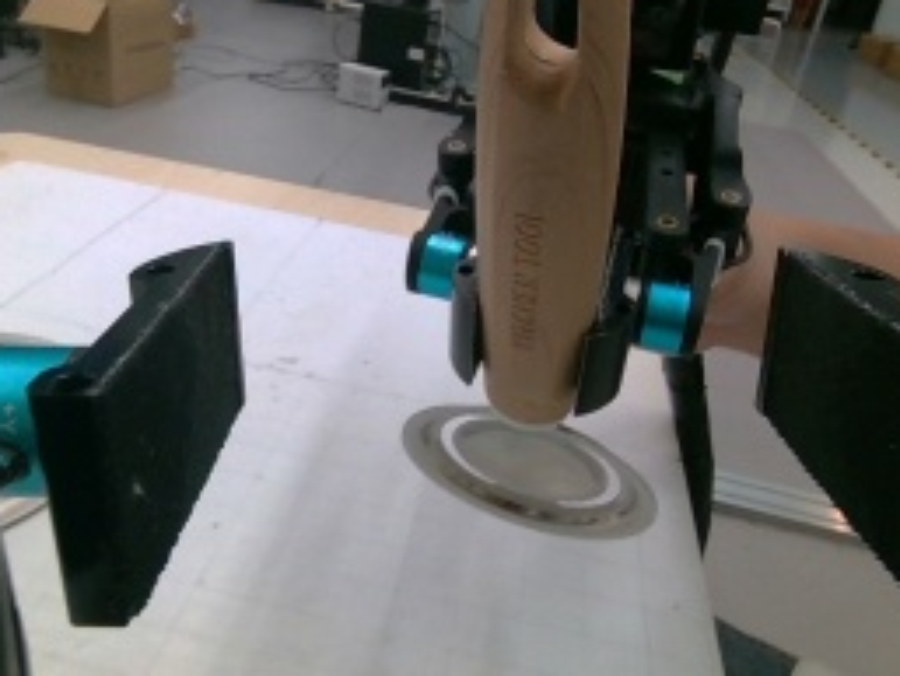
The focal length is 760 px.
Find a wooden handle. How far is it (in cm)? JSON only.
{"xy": [555, 89], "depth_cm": 11.4}
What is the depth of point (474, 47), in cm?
337.2
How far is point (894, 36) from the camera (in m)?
5.053
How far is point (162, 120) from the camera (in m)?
2.670
